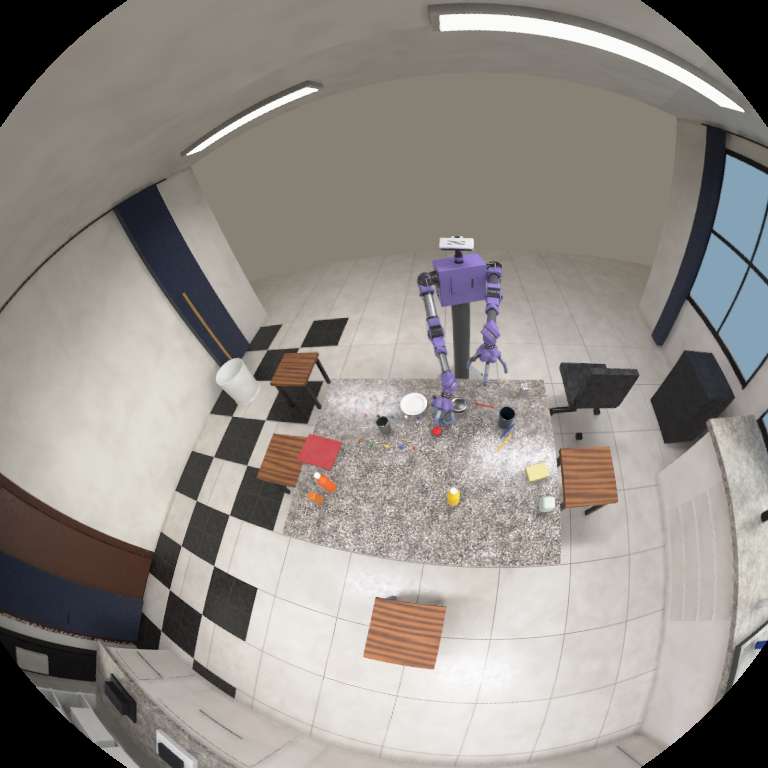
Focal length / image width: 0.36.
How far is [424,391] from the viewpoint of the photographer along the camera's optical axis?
191.1 cm

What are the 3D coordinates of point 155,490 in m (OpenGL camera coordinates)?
(-2.758, -1.285, -2.386)

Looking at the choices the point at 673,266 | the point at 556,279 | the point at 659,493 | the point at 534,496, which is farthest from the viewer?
the point at 556,279

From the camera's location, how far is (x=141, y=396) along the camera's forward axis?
2.324 metres

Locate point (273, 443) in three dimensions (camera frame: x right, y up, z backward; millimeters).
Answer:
(-968, -521, -2270)

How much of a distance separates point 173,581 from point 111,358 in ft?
8.315

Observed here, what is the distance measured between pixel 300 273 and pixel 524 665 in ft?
22.554

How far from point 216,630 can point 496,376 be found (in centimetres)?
392.9

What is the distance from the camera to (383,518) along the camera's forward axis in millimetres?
1423

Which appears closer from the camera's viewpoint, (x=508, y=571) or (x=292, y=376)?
(x=508, y=571)

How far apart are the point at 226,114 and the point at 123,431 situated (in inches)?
125.88

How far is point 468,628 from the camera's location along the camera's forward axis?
1422mm

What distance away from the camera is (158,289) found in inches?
96.21

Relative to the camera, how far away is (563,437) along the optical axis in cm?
219.1

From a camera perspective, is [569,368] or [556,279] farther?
[556,279]

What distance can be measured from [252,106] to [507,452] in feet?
10.436

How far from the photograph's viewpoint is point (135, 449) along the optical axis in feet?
7.201

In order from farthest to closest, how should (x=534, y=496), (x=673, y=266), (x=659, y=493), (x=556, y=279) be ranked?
(x=556, y=279) > (x=673, y=266) > (x=659, y=493) > (x=534, y=496)

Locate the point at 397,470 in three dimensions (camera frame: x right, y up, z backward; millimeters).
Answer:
(80, -512, -1592)

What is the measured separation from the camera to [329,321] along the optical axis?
4.039m

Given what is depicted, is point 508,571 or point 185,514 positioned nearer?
point 508,571

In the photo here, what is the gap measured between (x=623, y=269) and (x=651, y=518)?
178.78 inches

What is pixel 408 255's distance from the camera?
16.188 ft
